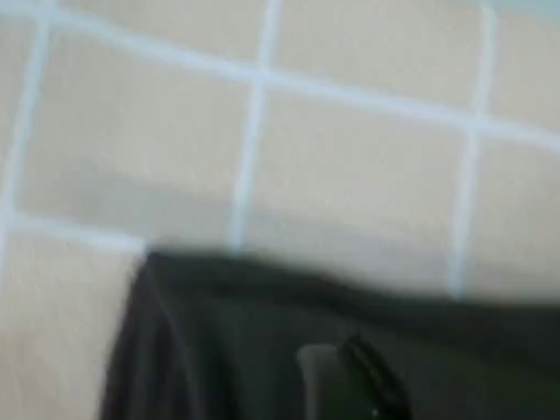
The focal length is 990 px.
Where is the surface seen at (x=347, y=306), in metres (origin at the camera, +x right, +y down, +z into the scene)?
(0.013, 0.019, 0.199)

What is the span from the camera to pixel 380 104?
0.204 m

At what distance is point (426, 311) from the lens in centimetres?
20.5

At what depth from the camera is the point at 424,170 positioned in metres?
0.207

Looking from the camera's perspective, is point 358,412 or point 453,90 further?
point 453,90

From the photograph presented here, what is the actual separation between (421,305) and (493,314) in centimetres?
1.6

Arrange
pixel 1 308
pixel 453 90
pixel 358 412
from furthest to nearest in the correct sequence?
1. pixel 453 90
2. pixel 1 308
3. pixel 358 412

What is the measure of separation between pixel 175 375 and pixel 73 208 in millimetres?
36

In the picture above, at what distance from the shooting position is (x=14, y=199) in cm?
17.9

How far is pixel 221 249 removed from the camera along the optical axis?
196 mm

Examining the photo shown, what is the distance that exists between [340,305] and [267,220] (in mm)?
22

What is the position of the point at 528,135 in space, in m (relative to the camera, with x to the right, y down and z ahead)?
(0.052, -0.016, 0.220)

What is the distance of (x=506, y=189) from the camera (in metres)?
0.217

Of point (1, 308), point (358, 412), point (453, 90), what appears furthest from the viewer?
point (453, 90)

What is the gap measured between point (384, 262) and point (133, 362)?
5.3cm

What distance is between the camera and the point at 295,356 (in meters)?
0.192

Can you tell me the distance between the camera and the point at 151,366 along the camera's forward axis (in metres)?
0.183

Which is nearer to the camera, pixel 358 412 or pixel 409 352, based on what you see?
pixel 358 412

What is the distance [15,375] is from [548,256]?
11.3 centimetres

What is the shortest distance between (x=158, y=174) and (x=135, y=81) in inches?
0.74

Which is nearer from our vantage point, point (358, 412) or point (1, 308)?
point (358, 412)

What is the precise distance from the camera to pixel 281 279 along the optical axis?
0.195m

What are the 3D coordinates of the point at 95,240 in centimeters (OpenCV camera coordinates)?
(-3.5, 0.6, 18.5)
